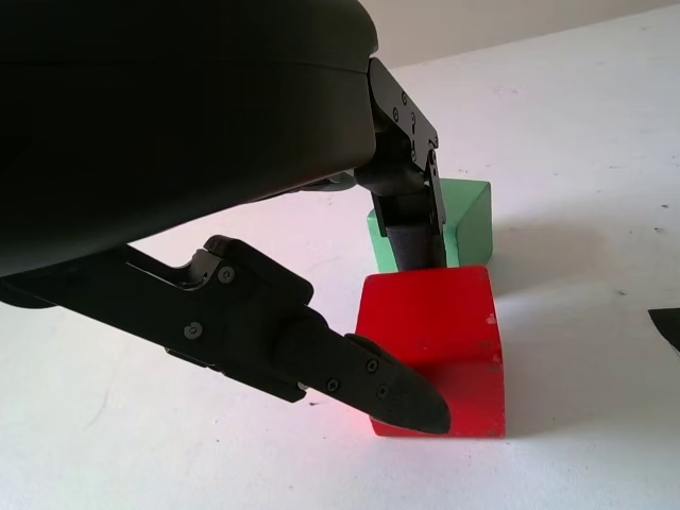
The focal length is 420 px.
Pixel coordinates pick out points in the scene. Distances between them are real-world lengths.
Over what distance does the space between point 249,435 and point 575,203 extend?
0.210m

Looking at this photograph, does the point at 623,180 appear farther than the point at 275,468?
Yes

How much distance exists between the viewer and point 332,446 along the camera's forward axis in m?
0.160

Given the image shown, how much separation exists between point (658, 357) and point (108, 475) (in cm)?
22.4

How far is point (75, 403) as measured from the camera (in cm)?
21.3

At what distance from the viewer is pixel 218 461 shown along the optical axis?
0.167 m

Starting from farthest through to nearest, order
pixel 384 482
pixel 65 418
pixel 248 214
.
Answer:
pixel 248 214, pixel 65 418, pixel 384 482

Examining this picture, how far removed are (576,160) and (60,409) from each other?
1.093 ft

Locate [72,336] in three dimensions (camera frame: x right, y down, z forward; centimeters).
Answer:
(-16.7, 5.3, 25.9)

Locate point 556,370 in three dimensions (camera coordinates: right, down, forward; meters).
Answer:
(0.084, 0.046, 0.160)

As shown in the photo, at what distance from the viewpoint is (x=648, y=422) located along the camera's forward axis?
0.452 ft

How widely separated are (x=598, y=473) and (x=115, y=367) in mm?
226

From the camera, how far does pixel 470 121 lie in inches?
14.04

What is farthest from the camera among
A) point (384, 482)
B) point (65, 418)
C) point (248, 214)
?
point (248, 214)

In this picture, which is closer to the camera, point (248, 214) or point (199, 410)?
point (199, 410)

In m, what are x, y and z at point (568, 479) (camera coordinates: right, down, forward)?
(0.073, 0.073, 0.131)

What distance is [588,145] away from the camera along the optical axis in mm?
279

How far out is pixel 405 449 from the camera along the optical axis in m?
0.152

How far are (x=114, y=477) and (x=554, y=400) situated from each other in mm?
179

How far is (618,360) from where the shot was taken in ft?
0.513

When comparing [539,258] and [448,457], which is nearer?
[448,457]

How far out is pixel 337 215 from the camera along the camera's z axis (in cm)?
29.5

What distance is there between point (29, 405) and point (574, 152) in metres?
0.360
